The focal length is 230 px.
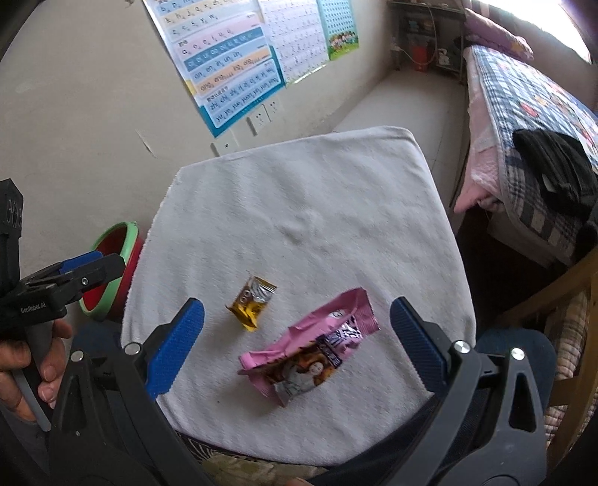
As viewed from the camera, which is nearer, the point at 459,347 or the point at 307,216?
the point at 459,347

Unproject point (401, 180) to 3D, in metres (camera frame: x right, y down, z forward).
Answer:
(0.168, -0.087, 0.337)

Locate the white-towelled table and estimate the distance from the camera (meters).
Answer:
(299, 209), 0.354 meters

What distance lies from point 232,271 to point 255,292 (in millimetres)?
81

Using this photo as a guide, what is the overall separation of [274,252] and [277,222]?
52 millimetres

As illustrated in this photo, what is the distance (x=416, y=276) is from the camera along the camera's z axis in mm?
254

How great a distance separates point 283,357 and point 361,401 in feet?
0.345

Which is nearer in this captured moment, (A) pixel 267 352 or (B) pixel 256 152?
(A) pixel 267 352

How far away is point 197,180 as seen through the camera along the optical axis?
468mm

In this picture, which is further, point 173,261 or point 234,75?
point 234,75

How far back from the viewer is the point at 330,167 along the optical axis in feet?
1.273

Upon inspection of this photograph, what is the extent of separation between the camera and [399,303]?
10.1cm

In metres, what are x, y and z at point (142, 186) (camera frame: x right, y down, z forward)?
(-0.445, -0.138, 0.542)

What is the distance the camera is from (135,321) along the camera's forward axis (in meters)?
0.305

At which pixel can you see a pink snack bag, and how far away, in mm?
(308,351), 206 mm

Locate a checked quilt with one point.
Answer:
(531, 122)

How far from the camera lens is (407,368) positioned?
0.199m

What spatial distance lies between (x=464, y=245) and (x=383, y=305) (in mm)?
259

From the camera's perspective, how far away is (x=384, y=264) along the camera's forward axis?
0.897 feet

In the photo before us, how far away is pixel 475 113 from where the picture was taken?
0.458 m

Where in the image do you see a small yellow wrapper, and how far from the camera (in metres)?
(252, 301), 0.256 metres
